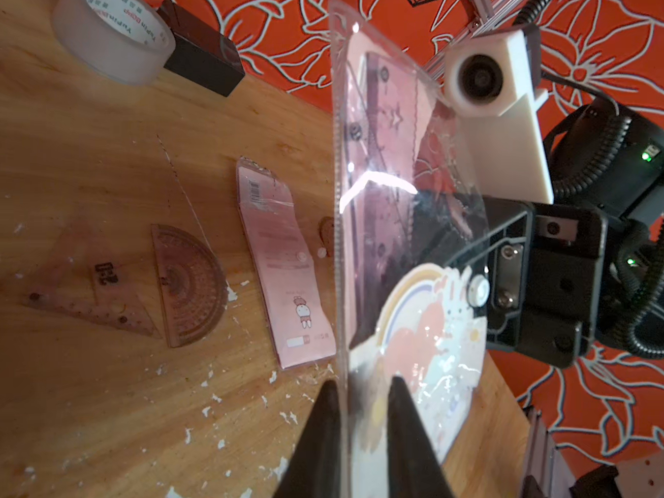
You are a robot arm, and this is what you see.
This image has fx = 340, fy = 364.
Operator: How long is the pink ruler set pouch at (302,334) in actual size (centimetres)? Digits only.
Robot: 22
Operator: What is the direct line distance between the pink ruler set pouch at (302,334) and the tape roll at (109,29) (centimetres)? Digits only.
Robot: 33
